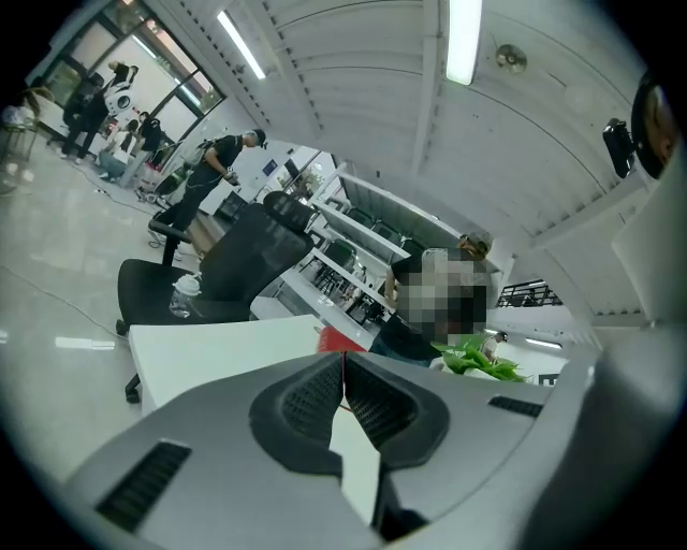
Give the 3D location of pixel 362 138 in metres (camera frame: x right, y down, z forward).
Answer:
(0.318, -2.163, 2.199)

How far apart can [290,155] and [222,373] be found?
19.425 ft

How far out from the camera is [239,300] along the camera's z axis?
28.48 inches

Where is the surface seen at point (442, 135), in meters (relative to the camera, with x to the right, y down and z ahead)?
(1.189, -1.609, 1.415)

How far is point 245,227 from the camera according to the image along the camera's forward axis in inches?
33.35

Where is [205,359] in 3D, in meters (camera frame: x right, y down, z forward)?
(-0.202, 0.130, 0.180)

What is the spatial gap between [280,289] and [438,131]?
285.4cm

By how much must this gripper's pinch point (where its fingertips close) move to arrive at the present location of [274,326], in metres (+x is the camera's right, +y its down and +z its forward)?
(-0.193, 0.096, 0.300)

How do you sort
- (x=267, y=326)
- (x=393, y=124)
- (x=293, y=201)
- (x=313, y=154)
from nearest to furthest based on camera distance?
1. (x=267, y=326)
2. (x=293, y=201)
3. (x=393, y=124)
4. (x=313, y=154)

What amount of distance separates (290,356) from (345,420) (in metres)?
0.18

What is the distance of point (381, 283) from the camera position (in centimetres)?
147.1

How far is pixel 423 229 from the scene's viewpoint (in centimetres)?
157.9

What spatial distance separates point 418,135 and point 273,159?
422.7 cm

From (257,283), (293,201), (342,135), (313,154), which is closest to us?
(257,283)

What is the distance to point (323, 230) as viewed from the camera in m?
1.78

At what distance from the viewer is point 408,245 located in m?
1.48

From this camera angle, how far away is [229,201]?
140.66 inches

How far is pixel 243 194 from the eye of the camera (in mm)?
3855

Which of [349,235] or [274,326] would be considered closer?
[274,326]

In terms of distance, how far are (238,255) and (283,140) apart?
4.04 meters

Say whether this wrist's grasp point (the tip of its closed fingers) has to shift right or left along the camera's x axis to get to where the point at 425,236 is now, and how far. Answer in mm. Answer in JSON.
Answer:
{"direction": "right", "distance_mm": 919}

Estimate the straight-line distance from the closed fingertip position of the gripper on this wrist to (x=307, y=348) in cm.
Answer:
36.1

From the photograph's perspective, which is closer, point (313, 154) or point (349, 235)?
point (349, 235)

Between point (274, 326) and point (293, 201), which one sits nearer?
point (274, 326)

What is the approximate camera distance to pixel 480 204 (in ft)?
5.95

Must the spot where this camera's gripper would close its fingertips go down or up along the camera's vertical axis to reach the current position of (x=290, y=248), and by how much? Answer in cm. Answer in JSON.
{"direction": "up", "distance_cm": 16.8}

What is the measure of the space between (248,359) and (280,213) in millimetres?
797
